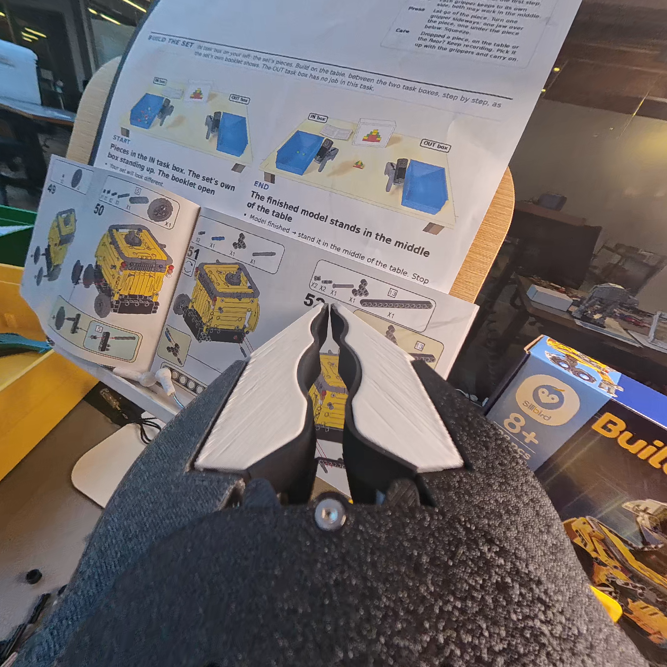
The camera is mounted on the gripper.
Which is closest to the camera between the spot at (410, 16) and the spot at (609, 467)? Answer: The spot at (410, 16), it seems.
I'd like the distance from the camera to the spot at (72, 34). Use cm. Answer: About 407.4 cm from the camera.
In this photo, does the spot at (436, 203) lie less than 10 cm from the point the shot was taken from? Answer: no
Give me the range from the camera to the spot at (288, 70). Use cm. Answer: About 17.9 cm.
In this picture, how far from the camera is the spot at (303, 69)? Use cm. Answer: It's roughly 17.6 cm from the lens.
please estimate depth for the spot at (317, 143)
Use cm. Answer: Estimated at 17.0 cm.
